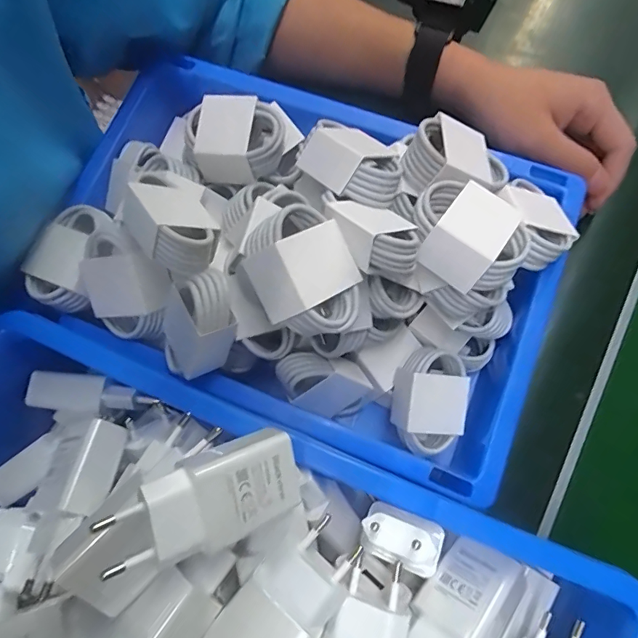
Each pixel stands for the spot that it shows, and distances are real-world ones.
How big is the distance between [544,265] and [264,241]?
15.9cm

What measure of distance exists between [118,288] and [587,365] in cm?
55.4

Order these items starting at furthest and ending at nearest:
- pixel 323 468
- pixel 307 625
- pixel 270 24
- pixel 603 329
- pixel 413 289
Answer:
pixel 603 329 → pixel 270 24 → pixel 413 289 → pixel 323 468 → pixel 307 625

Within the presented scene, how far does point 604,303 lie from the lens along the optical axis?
0.540 metres

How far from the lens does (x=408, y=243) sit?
217 millimetres

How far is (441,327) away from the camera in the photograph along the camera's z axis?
291mm

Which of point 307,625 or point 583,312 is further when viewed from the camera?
point 583,312

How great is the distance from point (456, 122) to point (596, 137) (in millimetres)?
116

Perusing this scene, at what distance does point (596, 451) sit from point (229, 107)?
2.186 feet

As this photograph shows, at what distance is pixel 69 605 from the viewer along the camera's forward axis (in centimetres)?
20.4

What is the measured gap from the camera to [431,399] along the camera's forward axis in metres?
0.263

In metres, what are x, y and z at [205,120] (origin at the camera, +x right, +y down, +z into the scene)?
(-0.070, -0.123, 0.274)

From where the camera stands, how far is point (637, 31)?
1.382 feet

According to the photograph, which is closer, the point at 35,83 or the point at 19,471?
the point at 35,83

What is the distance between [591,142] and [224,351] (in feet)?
0.935

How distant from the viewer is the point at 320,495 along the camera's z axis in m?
0.222

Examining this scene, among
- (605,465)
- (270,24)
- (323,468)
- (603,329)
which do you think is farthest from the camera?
(605,465)

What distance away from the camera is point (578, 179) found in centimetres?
27.9

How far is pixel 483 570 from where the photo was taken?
220mm

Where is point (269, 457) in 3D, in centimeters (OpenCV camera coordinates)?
(-2.1, 6.1, 19.4)

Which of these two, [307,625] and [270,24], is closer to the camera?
[307,625]

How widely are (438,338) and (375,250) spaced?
3.78 inches

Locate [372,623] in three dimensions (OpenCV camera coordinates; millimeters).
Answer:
(22, 128, 186)
